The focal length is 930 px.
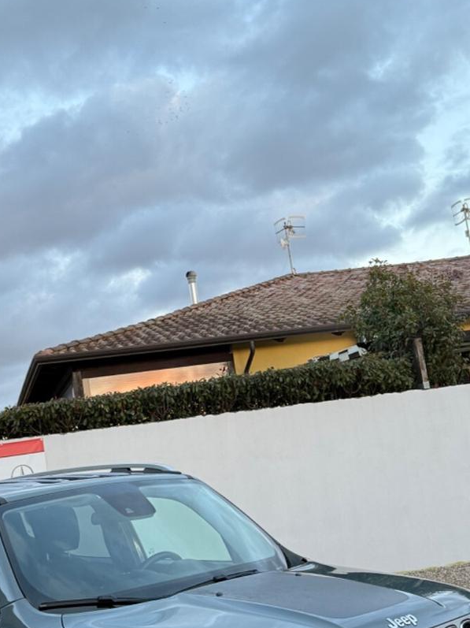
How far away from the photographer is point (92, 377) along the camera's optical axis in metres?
21.3

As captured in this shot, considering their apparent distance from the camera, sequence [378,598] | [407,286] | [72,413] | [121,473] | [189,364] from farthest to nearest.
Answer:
[189,364], [407,286], [72,413], [121,473], [378,598]

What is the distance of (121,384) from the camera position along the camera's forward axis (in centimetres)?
2143

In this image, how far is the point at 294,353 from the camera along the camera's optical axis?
2241 centimetres

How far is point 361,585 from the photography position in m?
3.62

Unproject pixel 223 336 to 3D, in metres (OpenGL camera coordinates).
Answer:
(-0.27, -0.54, -21.33)

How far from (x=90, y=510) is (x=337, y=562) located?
8833mm

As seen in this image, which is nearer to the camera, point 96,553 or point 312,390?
point 96,553

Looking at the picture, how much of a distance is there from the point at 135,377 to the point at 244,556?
17.7m

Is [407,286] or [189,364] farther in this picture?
[189,364]

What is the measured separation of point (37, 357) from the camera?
21194mm

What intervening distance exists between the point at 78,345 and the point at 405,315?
7842 millimetres

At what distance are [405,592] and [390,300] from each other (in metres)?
15.0

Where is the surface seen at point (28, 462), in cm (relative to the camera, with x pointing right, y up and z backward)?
(-253, -182, -1119)

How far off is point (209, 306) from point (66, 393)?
4748 mm

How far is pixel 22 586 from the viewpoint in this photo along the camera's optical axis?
11.4 feet

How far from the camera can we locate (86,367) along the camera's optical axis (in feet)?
69.7

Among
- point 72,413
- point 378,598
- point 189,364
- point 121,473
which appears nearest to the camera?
point 378,598

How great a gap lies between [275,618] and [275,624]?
0.21 ft

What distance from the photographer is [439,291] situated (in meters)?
18.9

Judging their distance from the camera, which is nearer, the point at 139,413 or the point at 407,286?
the point at 139,413

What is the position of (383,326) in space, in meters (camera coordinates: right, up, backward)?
(2.78, -0.27, -18.17)

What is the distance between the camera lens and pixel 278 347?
22342 mm
